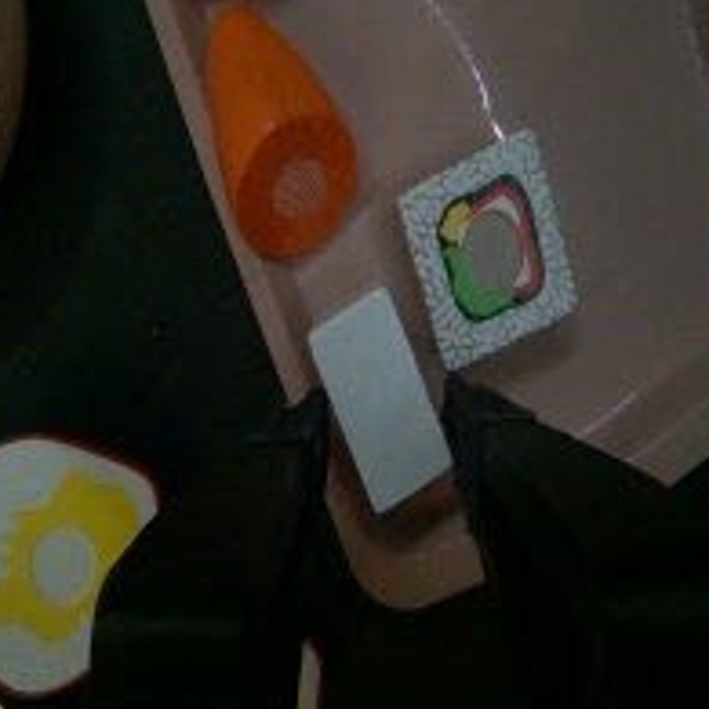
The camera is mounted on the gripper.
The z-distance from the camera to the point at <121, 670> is 71 millimeters.
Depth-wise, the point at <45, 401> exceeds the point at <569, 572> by 104 millimeters.
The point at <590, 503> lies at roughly 85 millimeters from the camera.
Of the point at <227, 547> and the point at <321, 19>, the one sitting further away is the point at <321, 19>.
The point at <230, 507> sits 89 millimeters from the camera.
